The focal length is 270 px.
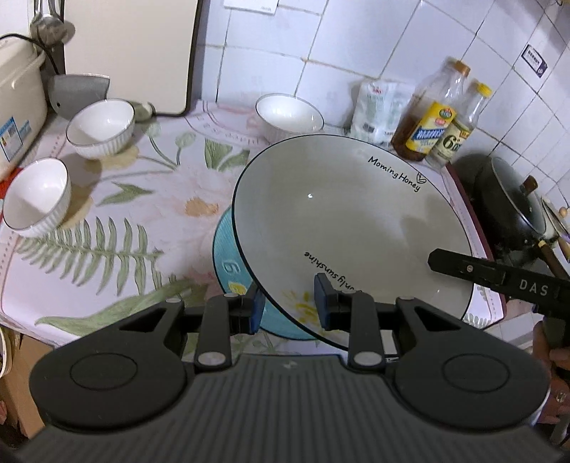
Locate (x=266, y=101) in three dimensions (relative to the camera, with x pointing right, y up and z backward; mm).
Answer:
(-39, 211, -434)

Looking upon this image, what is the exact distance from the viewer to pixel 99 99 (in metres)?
0.36

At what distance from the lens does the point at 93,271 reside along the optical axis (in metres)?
0.26

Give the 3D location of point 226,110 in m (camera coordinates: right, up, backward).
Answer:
(-0.120, 0.214, -0.474)

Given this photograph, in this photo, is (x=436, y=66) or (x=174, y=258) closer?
(x=174, y=258)

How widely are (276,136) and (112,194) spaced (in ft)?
0.87

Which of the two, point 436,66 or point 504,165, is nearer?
point 436,66

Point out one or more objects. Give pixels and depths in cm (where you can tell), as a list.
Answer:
- white packet (378,110): 47.1 cm
- blue plate (228,264): 27.1 cm
- leaning cutting board (132,53): 32.4 cm
- large white plate (353,228): 20.9 cm
- rice cooker (18,103)
- dark lidded pot (513,210): 44.5 cm

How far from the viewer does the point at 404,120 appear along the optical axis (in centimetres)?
52.6

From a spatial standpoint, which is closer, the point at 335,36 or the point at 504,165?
the point at 335,36

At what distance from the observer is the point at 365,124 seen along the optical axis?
1.624 feet

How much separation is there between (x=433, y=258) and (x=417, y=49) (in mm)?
438

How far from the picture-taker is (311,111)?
1.492 feet

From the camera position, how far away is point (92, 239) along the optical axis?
0.905 ft

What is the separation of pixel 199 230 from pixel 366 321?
288 millimetres

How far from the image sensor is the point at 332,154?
22.7 cm

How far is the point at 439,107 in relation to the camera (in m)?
0.44

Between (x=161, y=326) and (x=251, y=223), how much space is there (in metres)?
0.10
